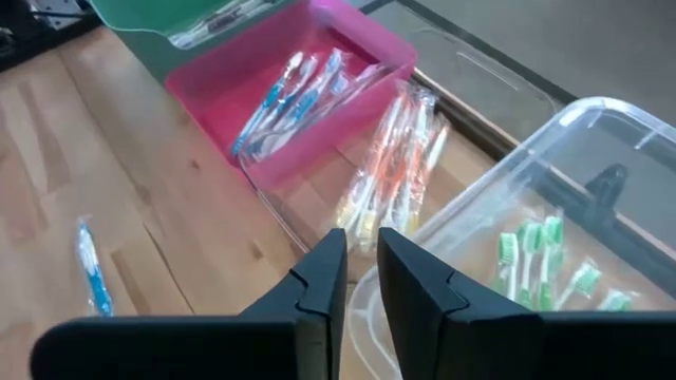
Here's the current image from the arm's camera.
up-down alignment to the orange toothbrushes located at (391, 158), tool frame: down by 4.4 cm
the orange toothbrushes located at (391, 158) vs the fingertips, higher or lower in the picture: higher
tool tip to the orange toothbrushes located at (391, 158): 26.4 cm
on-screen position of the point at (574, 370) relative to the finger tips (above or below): below
